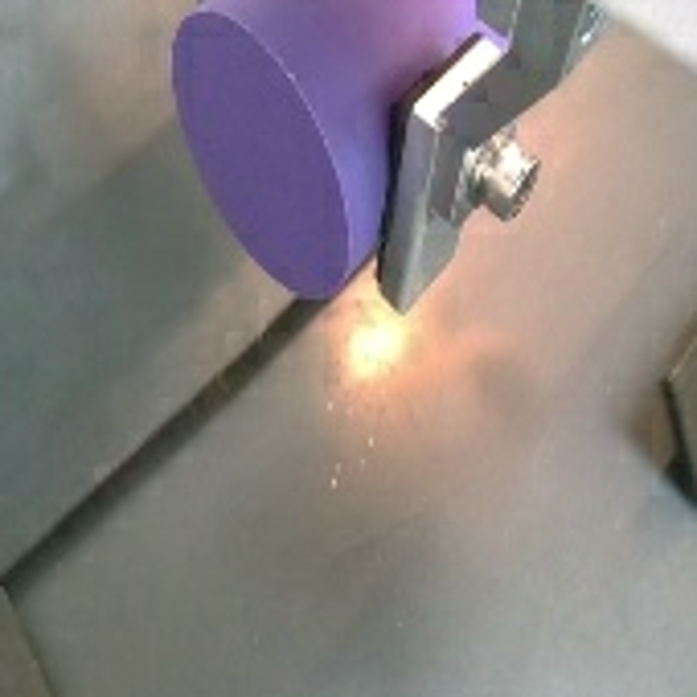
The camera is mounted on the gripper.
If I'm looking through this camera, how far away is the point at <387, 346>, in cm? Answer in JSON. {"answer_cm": 27.5}
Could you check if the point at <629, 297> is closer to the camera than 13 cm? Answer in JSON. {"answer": false}
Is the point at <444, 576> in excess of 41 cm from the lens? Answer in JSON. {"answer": false}
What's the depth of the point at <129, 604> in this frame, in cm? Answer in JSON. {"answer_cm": 22.2}
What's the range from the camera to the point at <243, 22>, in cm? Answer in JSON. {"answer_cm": 11.7}
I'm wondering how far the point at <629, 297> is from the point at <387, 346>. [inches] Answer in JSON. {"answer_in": 4.2}
